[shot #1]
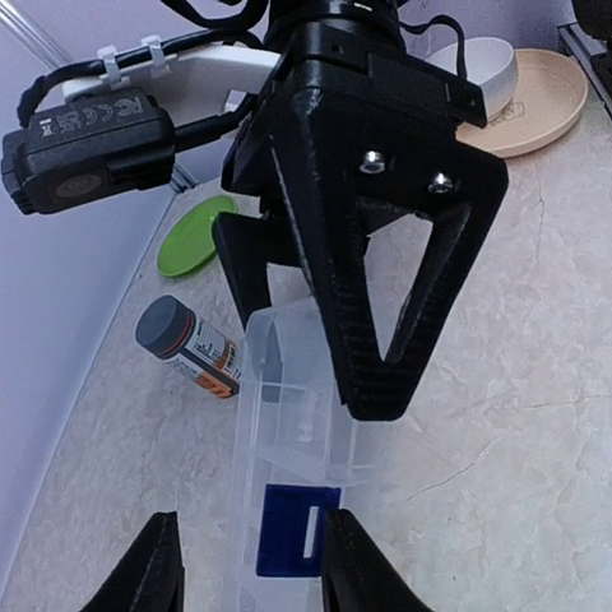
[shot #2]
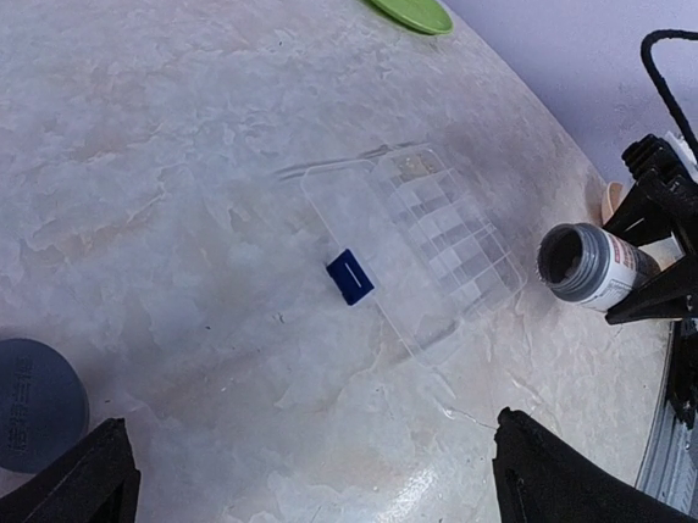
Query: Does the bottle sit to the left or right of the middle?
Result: Right
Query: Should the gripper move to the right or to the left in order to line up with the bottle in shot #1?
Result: Left
